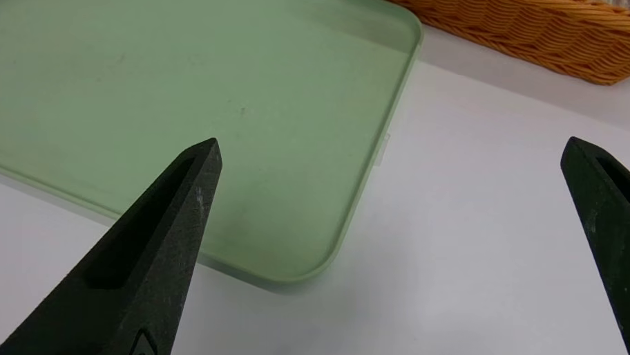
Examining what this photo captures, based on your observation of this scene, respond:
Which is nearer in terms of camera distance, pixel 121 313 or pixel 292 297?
pixel 121 313

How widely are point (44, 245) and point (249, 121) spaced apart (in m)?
0.154

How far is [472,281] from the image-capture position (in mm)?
284

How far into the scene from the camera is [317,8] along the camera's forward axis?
15.77 inches

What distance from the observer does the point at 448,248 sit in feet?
0.969

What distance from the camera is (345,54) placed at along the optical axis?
1.232ft

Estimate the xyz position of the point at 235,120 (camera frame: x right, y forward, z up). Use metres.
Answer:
(-0.059, 0.341, 0.043)

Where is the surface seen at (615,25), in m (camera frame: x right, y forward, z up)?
(0.207, 0.289, 0.105)

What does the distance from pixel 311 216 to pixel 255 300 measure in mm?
65

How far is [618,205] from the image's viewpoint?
0.281 ft

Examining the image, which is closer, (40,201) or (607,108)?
(40,201)

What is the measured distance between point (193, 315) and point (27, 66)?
0.240 m

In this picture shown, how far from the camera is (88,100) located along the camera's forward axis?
347 mm

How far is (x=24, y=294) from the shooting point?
0.919ft

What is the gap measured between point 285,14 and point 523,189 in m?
0.248

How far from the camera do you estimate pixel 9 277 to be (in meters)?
0.285

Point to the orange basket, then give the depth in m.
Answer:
[514,9], 0.328 m
